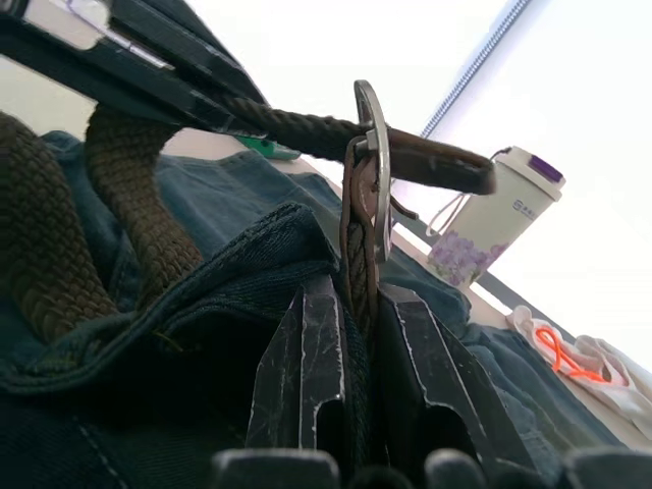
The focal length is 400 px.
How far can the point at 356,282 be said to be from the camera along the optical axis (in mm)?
88

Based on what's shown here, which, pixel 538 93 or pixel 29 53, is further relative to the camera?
pixel 538 93

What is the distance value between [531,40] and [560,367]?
0.567 meters

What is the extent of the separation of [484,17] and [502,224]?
495 mm

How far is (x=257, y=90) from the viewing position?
0.120 meters

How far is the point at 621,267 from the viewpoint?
664 millimetres

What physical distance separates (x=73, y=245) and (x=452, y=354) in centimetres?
12.0

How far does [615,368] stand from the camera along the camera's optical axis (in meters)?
0.505

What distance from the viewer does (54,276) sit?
0.121 m

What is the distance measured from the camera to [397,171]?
0.097 m

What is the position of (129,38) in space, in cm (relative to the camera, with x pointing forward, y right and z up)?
(10.4, -5.1, 5.4)

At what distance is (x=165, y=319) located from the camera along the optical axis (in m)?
0.092

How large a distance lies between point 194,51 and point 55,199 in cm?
6.4

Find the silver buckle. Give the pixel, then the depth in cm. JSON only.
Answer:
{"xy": [382, 168], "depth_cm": 9.1}

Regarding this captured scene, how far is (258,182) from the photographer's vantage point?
0.373 meters

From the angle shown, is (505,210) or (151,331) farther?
(505,210)

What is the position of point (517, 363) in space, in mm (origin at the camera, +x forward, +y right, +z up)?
(354, 171, -108)

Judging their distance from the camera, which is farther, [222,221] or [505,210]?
[505,210]
